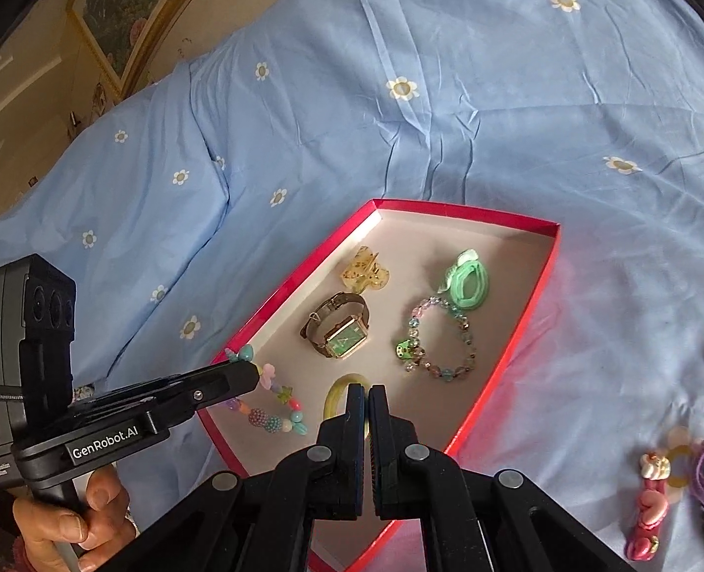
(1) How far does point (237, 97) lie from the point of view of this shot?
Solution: 58.2 cm
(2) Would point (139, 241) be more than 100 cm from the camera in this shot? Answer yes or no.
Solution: No
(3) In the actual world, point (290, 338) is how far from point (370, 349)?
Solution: 8.5 cm
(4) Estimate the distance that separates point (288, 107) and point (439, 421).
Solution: 59.9 cm
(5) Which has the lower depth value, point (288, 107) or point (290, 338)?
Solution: Point (290, 338)
